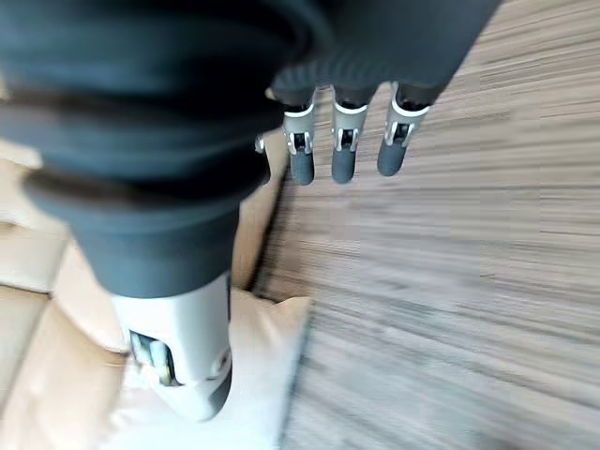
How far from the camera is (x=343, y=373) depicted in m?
0.660

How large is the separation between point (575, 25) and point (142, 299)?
93.5 centimetres

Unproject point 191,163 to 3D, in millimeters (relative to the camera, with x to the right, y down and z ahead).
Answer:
(-15, -12, 47)

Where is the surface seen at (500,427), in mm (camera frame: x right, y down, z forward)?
(350, 311, 490)

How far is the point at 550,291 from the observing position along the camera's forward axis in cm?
50.5

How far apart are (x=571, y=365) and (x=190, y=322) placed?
63.9cm

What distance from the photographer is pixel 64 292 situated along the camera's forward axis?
29.88 inches

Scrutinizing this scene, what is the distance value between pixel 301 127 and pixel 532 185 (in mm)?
636

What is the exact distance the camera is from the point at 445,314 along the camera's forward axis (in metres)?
0.583

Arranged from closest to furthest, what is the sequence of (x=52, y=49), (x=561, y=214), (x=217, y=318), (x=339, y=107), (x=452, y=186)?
1. (x=52, y=49)
2. (x=217, y=318)
3. (x=339, y=107)
4. (x=561, y=214)
5. (x=452, y=186)

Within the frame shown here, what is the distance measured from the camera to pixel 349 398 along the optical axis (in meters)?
0.638

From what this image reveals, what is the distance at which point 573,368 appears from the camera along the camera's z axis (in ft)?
1.515

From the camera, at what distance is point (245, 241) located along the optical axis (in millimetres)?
857

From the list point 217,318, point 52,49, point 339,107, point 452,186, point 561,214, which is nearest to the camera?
point 52,49

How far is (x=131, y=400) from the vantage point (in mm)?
550

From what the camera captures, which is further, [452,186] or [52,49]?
[452,186]

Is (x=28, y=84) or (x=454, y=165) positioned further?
(x=454, y=165)

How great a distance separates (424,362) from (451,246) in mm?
239

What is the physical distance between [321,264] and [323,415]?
0.345 metres

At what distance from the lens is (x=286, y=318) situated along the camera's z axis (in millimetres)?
721

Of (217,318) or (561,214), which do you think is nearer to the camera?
(217,318)

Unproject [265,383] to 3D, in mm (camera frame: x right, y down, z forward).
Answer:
(-48, 323, 665)

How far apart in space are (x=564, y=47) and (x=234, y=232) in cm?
87.5
